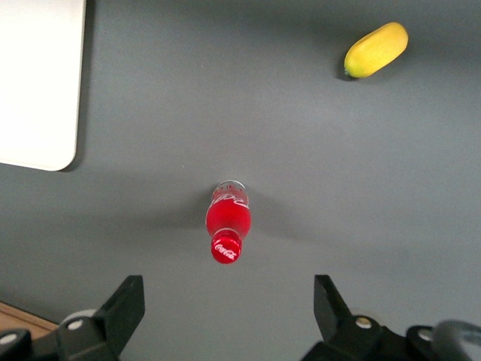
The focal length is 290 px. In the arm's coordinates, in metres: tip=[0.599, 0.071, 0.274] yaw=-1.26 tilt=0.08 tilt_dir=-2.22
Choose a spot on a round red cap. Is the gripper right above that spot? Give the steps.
Round red cap: pixel (226, 247)
Where the gripper would land: (229, 198)
Offset right in the picture ≈ -0.002 m
Offset up in the picture ≈ -0.023 m
Picture right, in the arm's axes = (cos(yaw), sin(yaw)) = (cos(-1.26), sin(-1.26)) = (0.306, -0.952)
Picture up, in the arm's axes = (-sin(yaw), cos(yaw)) = (0.952, 0.306)
Move = offset right × picture right + offset up × picture up = -0.002 × (0.306, -0.952) + (-0.023) × (0.952, 0.306) = (-0.023, -0.005) m
New position = tip + move = (0.599, 0.071) + (-0.023, -0.005) = (0.576, 0.066) m
Distance to move = √((-0.023)² + (-0.005)²) = 0.024 m
Lined up (within 0.02 m)? 0.024 ≥ 0.02, so no
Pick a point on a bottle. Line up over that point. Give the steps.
Bottle: pixel (228, 218)
Where the gripper would land: (229, 198)
Offset right in the picture ≈ -0.001 m
Offset up in the picture ≈ -0.012 m
Picture right, in the arm's axes = (cos(yaw), sin(yaw)) = (cos(-1.26), sin(-1.26)) = (0.306, -0.952)
Picture up, in the arm's axes = (-sin(yaw), cos(yaw)) = (0.952, 0.306)
Move = offset right × picture right + offset up × picture up = -0.001 × (0.306, -0.952) + (-0.012) × (0.952, 0.306) = (-0.012, -0.003) m
New position = tip + move = (0.599, 0.071) + (-0.012, -0.003) = (0.587, 0.068) m
Distance to move = √((-0.012)² + (-0.003)²) = 0.012 m
Lined up to begin with (within 0.02 m)? 0.012 < 0.02, so yes
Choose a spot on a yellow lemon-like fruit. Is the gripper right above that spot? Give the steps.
Yellow lemon-like fruit: pixel (386, 43)
Where the gripper would land: (229, 198)
Offset right in the picture ≈ 0.201 m
Offset up in the picture ≈ 0.178 m
Picture right, in the arm's axes = (cos(yaw), sin(yaw)) = (cos(-1.26), sin(-1.26)) = (0.306, -0.952)
Picture up, in the arm's axes = (-sin(yaw), cos(yaw)) = (0.952, 0.306)
Move = offset right × picture right + offset up × picture up = 0.201 × (0.306, -0.952) + 0.178 × (0.952, 0.306) = (0.231, -0.137) m
New position = tip + move = (0.599, 0.071) + (0.231, -0.137) = (0.830, -0.066) m
Distance to move = √(0.231² + (-0.137)²) = 0.269 m
Lined up (within 0.02 m)? 0.269 ≥ 0.02, so no
